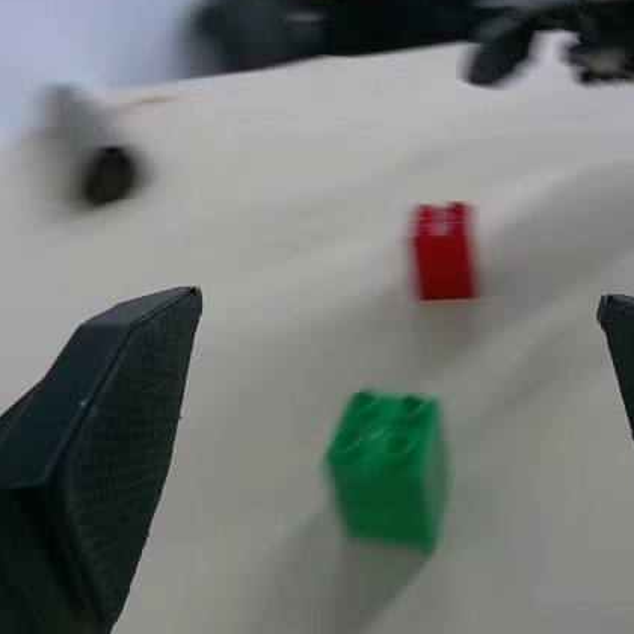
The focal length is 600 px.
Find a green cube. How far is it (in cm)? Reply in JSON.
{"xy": [391, 465], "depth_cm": 18.3}
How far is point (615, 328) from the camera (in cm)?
9.8
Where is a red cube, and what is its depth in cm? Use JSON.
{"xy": [441, 252], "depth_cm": 30.6}
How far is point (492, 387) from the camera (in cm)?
25.4
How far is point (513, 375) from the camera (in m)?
0.257
